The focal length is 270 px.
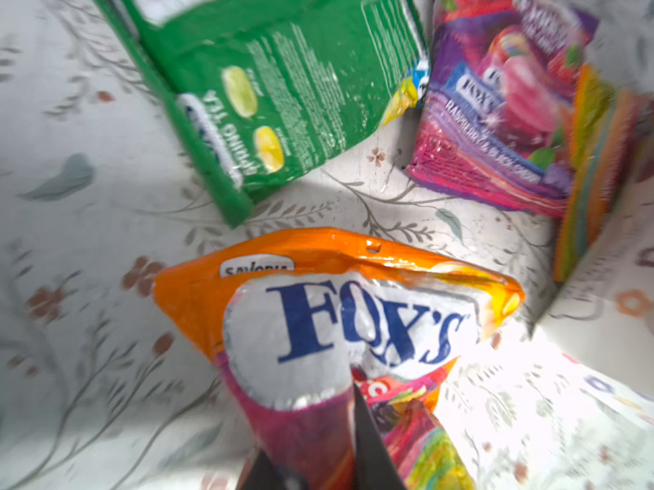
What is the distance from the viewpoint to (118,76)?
0.403ft

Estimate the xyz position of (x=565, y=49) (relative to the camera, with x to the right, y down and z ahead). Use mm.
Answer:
(151, -116, 178)

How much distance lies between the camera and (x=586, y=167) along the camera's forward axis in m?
0.19

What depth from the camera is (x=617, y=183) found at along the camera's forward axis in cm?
18.8

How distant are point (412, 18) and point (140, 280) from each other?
0.583 feet

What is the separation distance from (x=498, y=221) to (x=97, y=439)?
24.1 cm

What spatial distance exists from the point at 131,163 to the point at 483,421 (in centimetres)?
23.7

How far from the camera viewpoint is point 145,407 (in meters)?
0.12

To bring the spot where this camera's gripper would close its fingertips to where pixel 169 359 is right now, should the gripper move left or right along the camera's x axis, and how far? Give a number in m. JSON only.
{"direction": "left", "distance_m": 0.067}

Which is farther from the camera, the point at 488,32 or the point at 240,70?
the point at 488,32

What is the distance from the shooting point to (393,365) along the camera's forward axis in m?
0.09

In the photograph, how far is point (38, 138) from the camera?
0.11 m

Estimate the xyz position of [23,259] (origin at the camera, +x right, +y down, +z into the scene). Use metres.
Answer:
(-0.122, 0.006, 0.108)

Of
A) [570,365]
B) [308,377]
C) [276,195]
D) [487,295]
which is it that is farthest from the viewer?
[570,365]

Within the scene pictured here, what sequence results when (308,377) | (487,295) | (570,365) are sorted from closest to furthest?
1. (308,377)
2. (487,295)
3. (570,365)

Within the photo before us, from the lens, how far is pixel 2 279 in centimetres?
10.5

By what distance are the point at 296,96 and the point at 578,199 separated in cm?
20.1

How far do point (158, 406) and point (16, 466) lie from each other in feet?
0.17

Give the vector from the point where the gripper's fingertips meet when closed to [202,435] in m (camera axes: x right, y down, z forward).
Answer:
(-0.054, 0.029, 0.029)

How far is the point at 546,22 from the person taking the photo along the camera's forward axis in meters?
0.17

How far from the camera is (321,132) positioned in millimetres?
130

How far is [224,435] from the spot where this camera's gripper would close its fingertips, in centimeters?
6.3

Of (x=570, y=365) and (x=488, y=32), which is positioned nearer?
(x=488, y=32)

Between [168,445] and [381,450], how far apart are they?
4.07 inches

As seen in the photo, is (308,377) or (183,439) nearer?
(308,377)

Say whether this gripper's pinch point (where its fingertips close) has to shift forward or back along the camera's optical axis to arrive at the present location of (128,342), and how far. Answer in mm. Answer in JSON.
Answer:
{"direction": "forward", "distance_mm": 23}

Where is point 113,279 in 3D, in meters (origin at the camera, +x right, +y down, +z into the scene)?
(-0.092, 0.014, 0.117)
